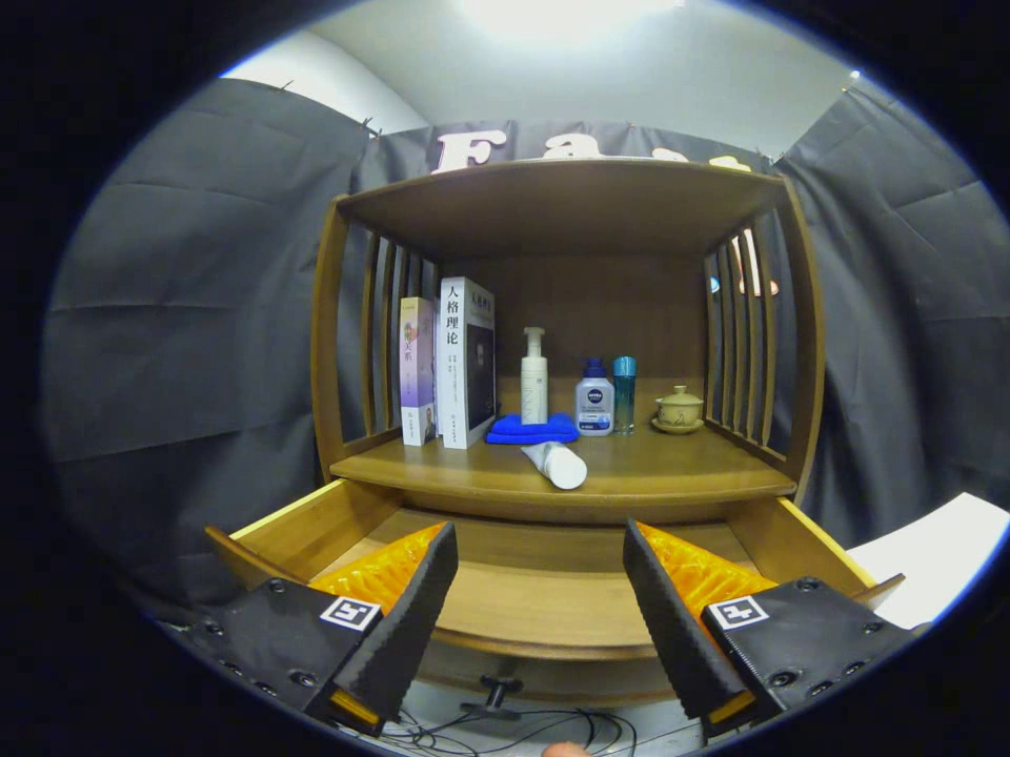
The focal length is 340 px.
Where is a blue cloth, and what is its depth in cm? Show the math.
Position in the image: (512, 432)
Edge pixels: (489, 430), (575, 428)
Span in pixels = sqrt((575 - 489)**2 + (430 - 428)**2) = 86 px
Actual span ~ 12.7 cm
Distance from the camera = focal length * actual span / span in pixels = 340 * 12.7 / 86 = 50.2 cm
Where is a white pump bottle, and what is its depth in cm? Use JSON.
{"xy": [531, 364], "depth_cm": 55.1}
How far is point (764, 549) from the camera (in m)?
0.288
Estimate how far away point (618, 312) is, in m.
0.623
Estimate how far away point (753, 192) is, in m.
0.291
